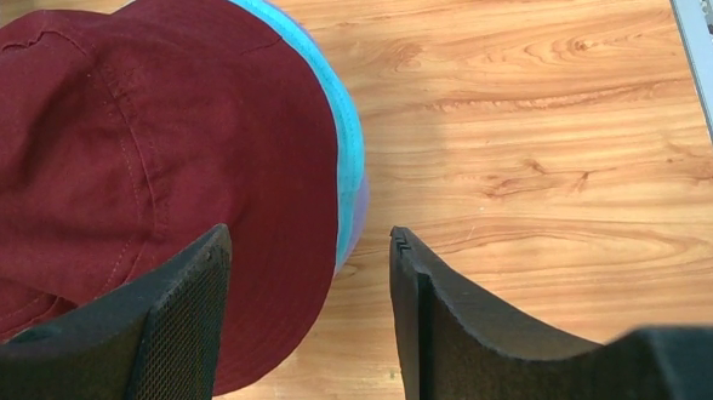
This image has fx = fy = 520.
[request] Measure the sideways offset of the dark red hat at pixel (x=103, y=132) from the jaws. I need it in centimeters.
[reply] 8.6 centimeters left
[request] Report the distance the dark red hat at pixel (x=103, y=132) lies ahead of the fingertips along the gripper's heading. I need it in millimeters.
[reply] 65 millimeters
